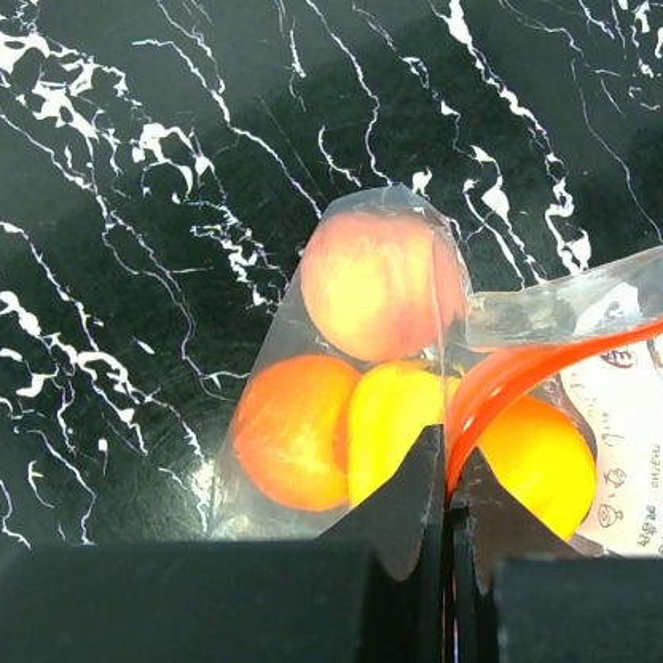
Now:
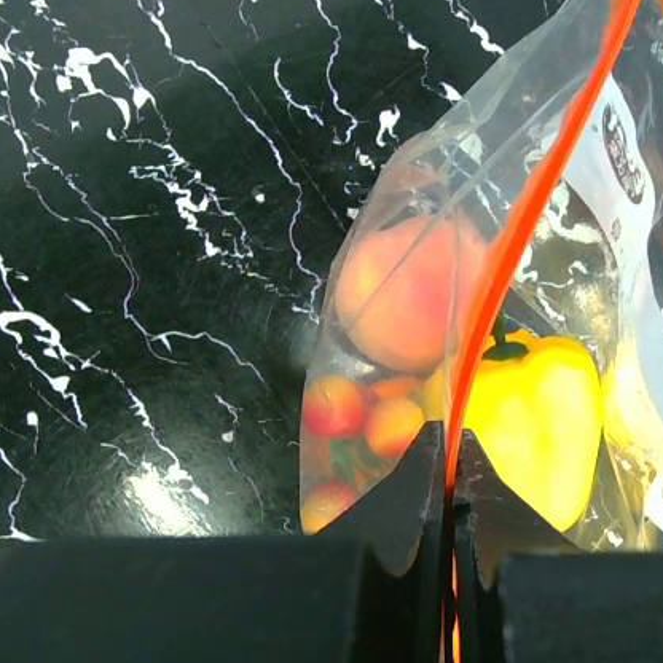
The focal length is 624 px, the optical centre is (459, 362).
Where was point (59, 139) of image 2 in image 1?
[133, 203]
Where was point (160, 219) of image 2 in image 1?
[214, 272]
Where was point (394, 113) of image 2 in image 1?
[426, 175]
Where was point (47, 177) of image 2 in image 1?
[121, 236]
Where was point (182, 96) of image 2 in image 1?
[237, 163]
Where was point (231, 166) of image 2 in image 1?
[278, 224]
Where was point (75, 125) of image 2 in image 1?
[146, 190]
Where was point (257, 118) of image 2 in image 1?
[302, 181]
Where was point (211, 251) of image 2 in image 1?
[258, 300]
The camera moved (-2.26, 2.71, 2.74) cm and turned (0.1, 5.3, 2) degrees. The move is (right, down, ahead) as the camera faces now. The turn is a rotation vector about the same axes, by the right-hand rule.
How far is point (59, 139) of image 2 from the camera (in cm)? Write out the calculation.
In image 1: (133, 203)
Lens distortion: small
Without the rotation = (133, 203) rotated by (-0.1, -5.3, -2) degrees = (50, 208)
Parallax in y = 208 - 139 = 69 px
Pixels from centre = 208 - 362 = -154 px
Depth = (focal length × move down - pixels from centre × move ahead) / parallax = (624 × 2.71 - (-154) × 2.74) / 69 = (1691.04 - (-421.96)) / 69 = 2113 / 69 = 30.6 cm
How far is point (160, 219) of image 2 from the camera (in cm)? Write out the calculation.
In image 1: (214, 272)
Lens distortion: small
Without the rotation = (214, 272) rotated by (-0.1, -5.3, -2) degrees = (142, 279)
Parallax in y = 279 - 219 = 60 px
Pixels from centre = 279 - 362 = -83 px
Depth = (focal length × move down - pixels from centre × move ahead) / parallax = (624 × 2.71 - (-83) × 2.74) / 60 = (1691.04 - (-227.42)) / 60 = 1918.46 / 60 = 32.0 cm
